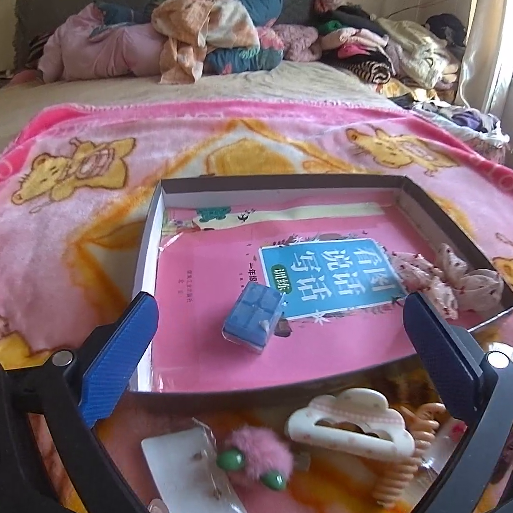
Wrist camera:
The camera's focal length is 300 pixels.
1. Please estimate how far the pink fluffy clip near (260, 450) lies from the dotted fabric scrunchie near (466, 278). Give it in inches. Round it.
about 8in
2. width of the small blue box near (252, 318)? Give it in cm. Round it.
about 3cm
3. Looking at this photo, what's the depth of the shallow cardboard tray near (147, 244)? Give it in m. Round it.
about 0.23m
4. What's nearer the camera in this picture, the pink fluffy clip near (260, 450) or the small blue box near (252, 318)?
the pink fluffy clip
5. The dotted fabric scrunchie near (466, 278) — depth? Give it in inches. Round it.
about 9in
